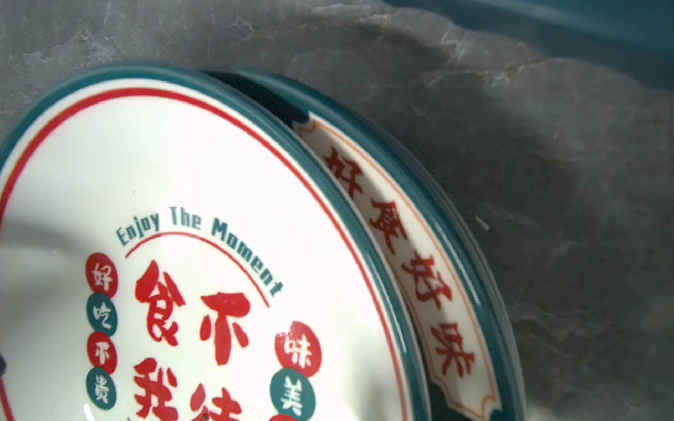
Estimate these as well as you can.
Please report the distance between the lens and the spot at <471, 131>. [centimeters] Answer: 10.9 centimeters
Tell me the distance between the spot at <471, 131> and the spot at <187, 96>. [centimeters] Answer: 8.4 centimeters
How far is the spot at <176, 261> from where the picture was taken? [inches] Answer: 5.5 inches
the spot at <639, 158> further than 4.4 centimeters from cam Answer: yes
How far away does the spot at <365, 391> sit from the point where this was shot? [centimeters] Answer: 9.8 centimeters
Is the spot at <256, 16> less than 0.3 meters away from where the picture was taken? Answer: yes
